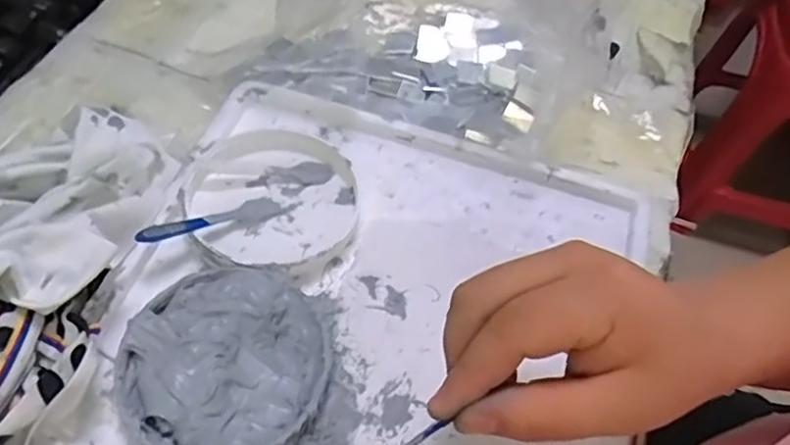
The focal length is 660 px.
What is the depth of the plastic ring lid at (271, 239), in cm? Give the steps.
Opposite edges: (181, 202), (357, 202)
Real size across the view ≈ 10.2 cm
Size in pixels = 357 - 181 = 176 px
Distance from the camera = focal length × real size / size in pixels = 660 × 10.2 / 176 = 38.2 cm
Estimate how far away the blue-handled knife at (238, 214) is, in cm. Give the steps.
Opposite edges: (134, 237), (301, 202)
Real size across the view ≈ 9.5 cm
Size in pixels = √((301 - 134)² + (237 - 202)²) = 171 px
Distance from the camera = focal length × real size / size in pixels = 660 × 9.5 / 171 = 36.7 cm
